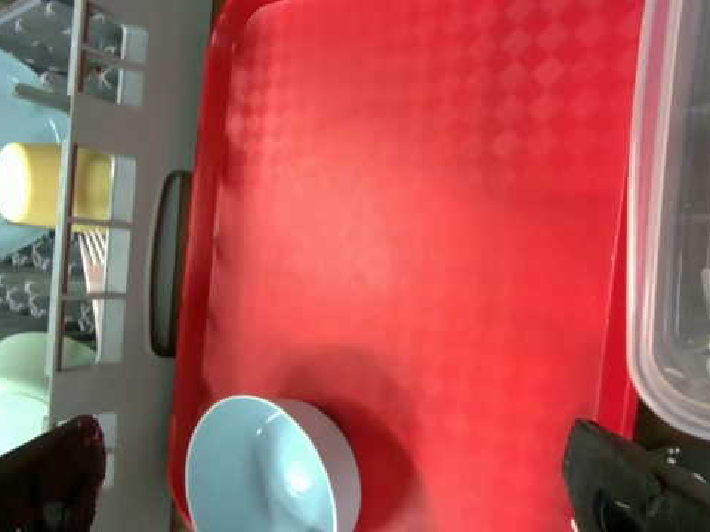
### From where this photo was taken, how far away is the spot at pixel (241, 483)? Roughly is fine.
32 cm

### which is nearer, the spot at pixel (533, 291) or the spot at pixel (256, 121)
the spot at pixel (533, 291)

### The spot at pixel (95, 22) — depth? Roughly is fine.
32 cm

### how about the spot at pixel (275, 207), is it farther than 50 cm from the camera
no

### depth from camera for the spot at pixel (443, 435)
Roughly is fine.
26 cm

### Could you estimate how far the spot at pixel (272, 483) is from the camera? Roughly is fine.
32 cm

